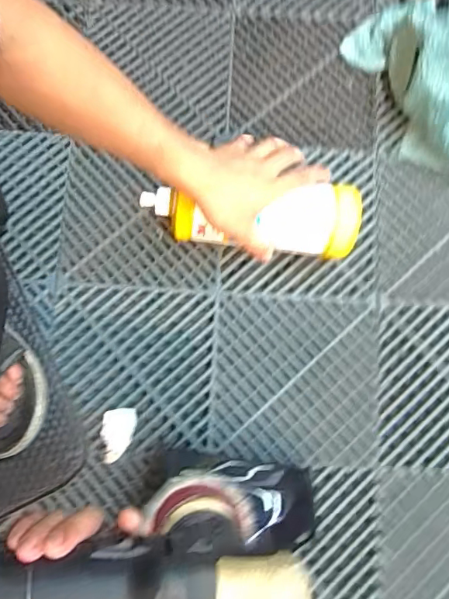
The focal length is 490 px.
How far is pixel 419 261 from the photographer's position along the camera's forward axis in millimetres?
629

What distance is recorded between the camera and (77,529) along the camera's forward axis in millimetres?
367

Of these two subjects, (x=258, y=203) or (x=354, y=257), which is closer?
(x=258, y=203)

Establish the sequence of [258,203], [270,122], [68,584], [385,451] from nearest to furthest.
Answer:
[68,584] < [258,203] < [385,451] < [270,122]

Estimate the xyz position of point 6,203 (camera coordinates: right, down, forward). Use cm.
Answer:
(-27.7, -12.2, 61.1)

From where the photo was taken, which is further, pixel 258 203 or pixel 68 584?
pixel 258 203

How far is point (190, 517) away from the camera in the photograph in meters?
0.445

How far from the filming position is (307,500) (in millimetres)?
532

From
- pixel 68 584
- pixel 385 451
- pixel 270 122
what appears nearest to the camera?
pixel 68 584

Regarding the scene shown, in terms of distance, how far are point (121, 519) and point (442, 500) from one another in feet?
1.305

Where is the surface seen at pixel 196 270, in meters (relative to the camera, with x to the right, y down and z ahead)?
(-0.036, -0.037, 0.613)

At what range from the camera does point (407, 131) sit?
0.657m

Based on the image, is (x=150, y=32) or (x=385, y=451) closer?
(x=385, y=451)

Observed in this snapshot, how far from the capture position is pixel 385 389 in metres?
0.604

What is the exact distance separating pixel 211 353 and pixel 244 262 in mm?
120

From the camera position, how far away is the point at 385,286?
2.044 feet

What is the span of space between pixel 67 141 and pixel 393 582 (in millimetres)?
655

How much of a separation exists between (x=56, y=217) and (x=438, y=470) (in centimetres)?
55.2

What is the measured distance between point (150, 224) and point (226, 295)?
0.131m

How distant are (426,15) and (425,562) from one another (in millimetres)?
658

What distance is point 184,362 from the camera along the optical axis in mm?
595

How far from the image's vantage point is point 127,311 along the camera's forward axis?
599 mm

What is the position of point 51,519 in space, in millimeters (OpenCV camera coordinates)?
(-132, 167, 372)
